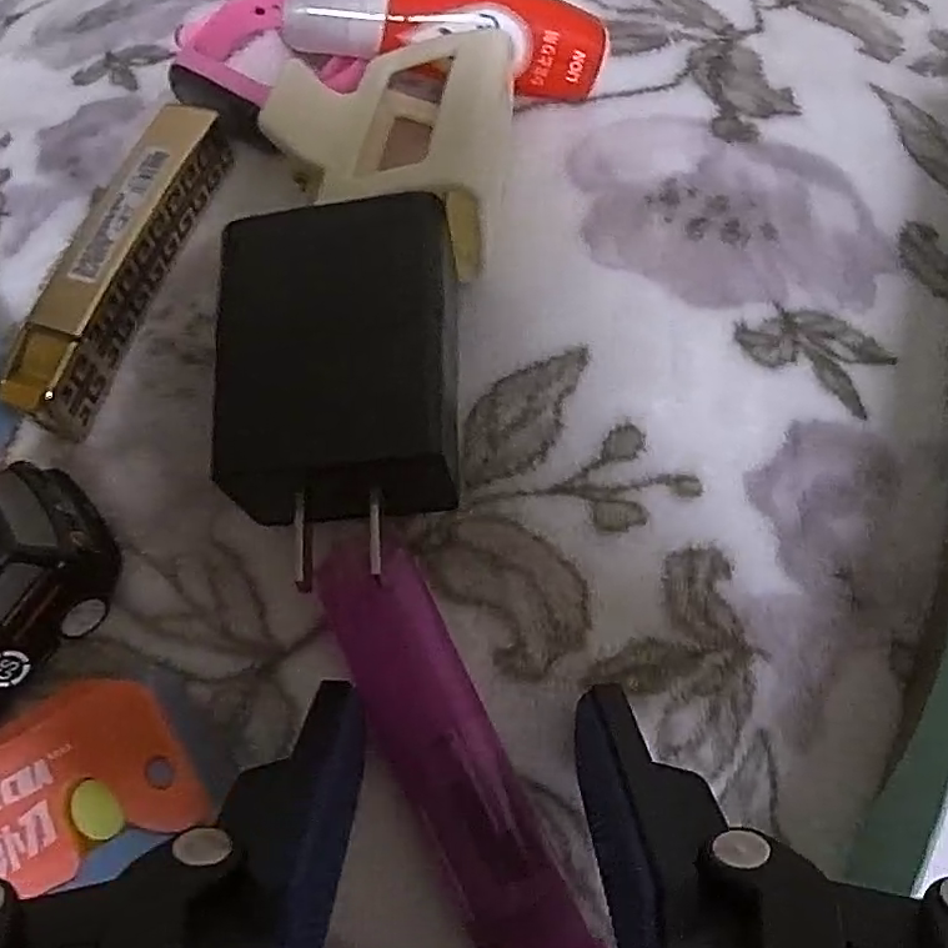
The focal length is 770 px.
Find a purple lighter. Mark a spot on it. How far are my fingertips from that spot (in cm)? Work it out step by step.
Where the fingertips would meet: pixel (470, 714), depth: about 12.9 cm
Purple lighter: pixel (451, 747), depth: about 11.8 cm
Ahead = object depth - fingertip depth = 11.8 - 12.9 = -1.1 cm
Right of the fingertips: about -0.3 cm
Down from the fingertips: about 0.2 cm
Total distance = sqrt(ahead^2 + right^2 + down^2) = sqrt((-1.1)^2 + (-0.3)^2 + 0.2^2) = 1.2 cm
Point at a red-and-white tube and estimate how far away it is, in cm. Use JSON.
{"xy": [523, 29], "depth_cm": 15.2}
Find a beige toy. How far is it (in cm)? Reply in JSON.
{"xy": [401, 123], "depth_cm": 14.3}
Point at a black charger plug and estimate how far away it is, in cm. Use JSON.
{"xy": [339, 360], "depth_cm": 12.1}
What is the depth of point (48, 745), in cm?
11.0
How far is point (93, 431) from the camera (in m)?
0.15
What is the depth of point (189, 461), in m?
0.15
